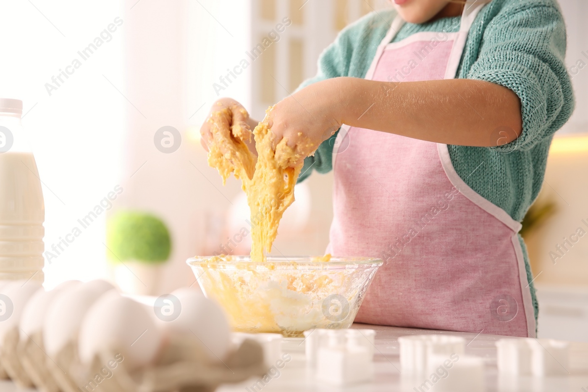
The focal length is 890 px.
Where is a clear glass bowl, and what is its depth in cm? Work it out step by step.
Location: (286, 290)
Edges: (200, 286), (364, 293)
Apparent span = √((364 − 200)² + (293 − 286)²) = 164 px
True span ≈ 14.8 cm
Depth = focal length × true span ÷ apparent span = 890 × 14.8 ÷ 164 = 80.3 cm
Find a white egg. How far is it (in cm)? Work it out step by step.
Location: (119, 330)
Edges: (84, 320), (160, 343)
Apparent span = √((160 − 84)² + (343 − 320)²) = 79 px
True span ≈ 4.8 cm
Depth = focal length × true span ÷ apparent span = 890 × 4.8 ÷ 79 = 54.1 cm
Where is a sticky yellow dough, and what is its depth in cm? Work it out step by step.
Location: (257, 172)
Edges: (238, 110), (269, 251)
Apparent span = √((269 − 238)² + (251 − 110)²) = 144 px
True span ≈ 14.3 cm
Depth = focal length × true span ÷ apparent span = 890 × 14.3 ÷ 144 = 88.4 cm
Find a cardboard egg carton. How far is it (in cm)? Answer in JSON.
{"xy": [111, 370], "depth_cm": 52.5}
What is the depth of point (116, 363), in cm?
52.3
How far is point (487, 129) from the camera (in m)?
0.823
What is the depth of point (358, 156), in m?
1.031
